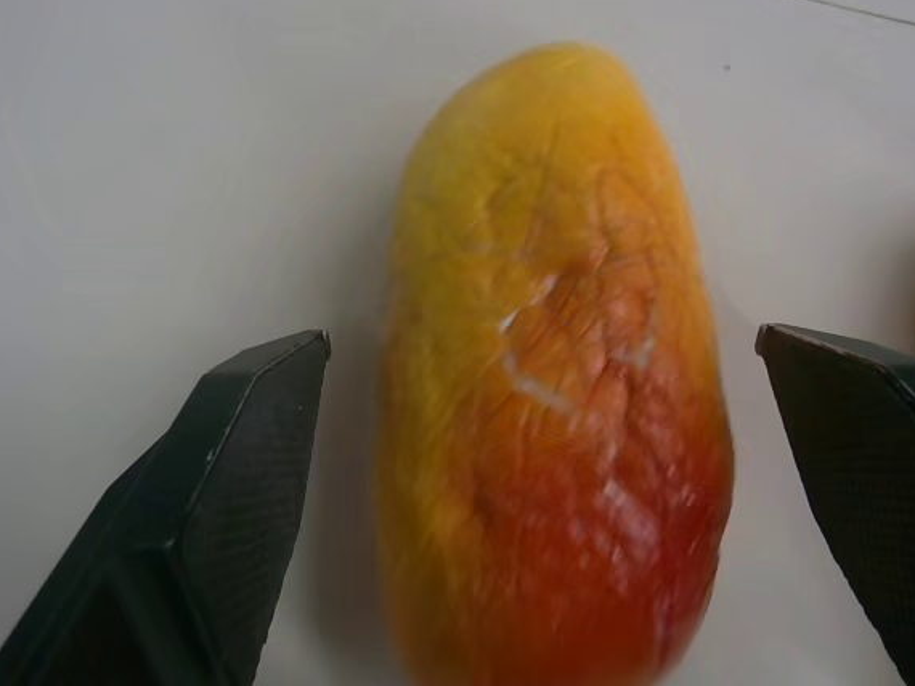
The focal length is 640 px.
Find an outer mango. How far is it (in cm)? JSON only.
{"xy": [556, 383], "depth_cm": 7.5}
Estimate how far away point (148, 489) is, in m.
0.060
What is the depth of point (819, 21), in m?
0.182
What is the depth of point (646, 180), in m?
0.090
